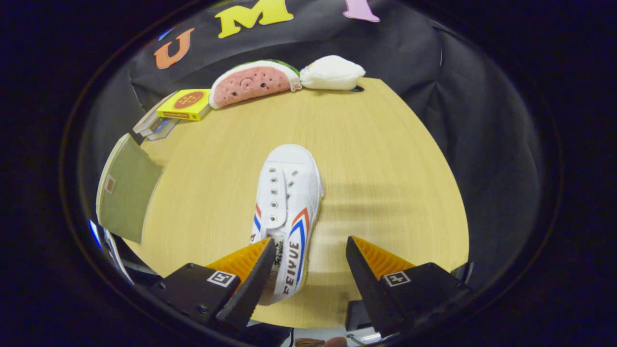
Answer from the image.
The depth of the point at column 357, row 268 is 100 mm.
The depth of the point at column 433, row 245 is 142 mm.
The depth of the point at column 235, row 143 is 303 mm.
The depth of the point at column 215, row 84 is 322 mm.
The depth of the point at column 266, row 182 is 174 mm.
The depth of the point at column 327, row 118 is 315 mm.
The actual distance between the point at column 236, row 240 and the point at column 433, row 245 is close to 276 mm.
